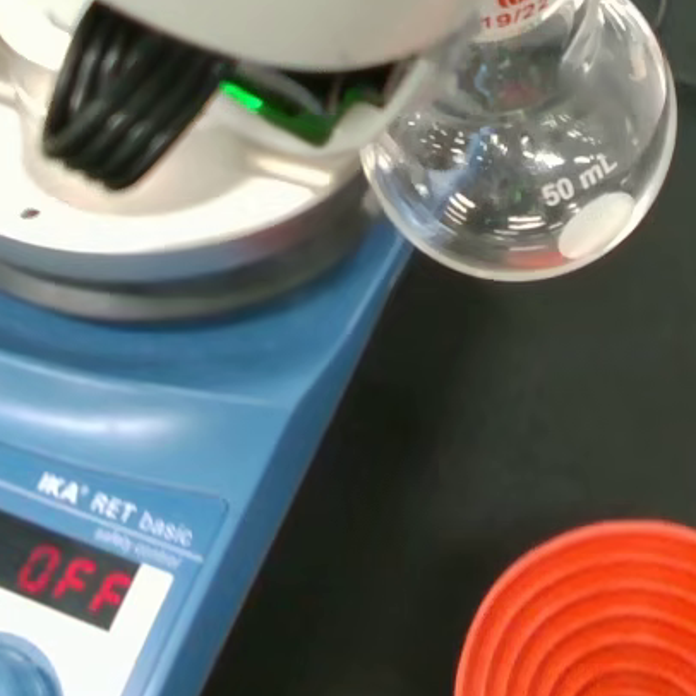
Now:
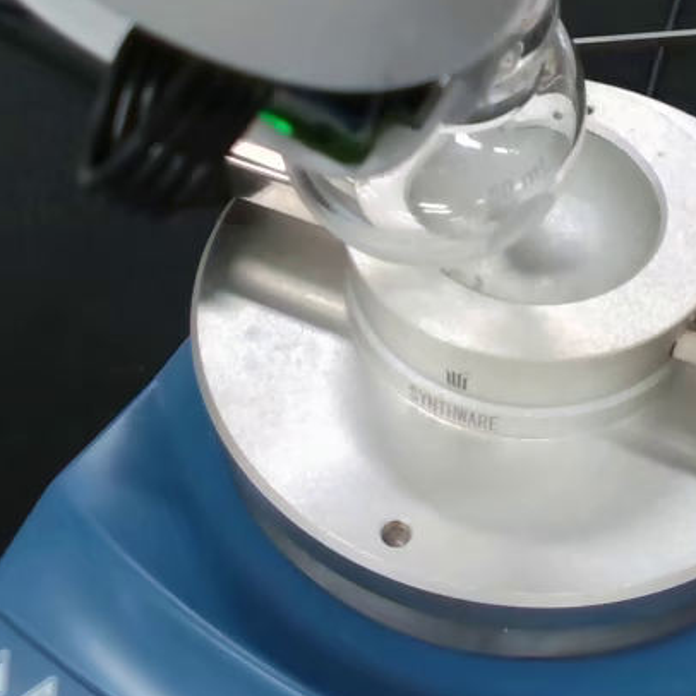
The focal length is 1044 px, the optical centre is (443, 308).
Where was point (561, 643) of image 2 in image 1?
[167, 300]
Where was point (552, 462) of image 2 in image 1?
[155, 171]
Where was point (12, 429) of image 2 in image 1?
out of view
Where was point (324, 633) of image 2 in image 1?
out of view
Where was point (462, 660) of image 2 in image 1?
[101, 327]
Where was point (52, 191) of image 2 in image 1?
out of view
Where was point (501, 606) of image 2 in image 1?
[103, 250]
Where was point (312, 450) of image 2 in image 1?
out of view
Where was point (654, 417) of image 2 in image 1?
[233, 144]
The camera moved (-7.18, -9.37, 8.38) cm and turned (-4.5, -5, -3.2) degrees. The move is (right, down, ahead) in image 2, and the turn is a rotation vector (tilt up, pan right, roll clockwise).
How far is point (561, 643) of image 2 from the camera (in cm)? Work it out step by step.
In image 1: (167, 300)
Lens distortion: small
With the camera's turn undone = (167, 300) rotated by (4.5, 5, 3.2) degrees = (265, 206)
Parallax in y = 206 - 643 = -437 px
Pixels from centre = 206 - 308 = -102 px
Depth = (focal length * move down - pixels from centre * move ahead) / parallax = (1044 * (-9.37) - (-102) * 8.38) / (-437) = (-9782.28 - (-854.76)) / (-437) = -8927.52 / (-437) = 20.4 cm
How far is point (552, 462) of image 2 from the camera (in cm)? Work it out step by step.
In image 1: (155, 171)
Lens distortion: small
With the camera's turn undone = (155, 171) rotated by (4.5, 5, 3.2) degrees = (258, 77)
Parallax in y = 77 - 462 = -385 px
Pixels from centre = 77 - 308 = -231 px
Depth = (focal length * move down - pixels from centre * move ahead) / parallax = (1044 * (-9.37) - (-231) * 8.38) / (-385) = (-9782.28 - (-1935.78)) / (-385) = -7846.5 / (-385) = 20.4 cm
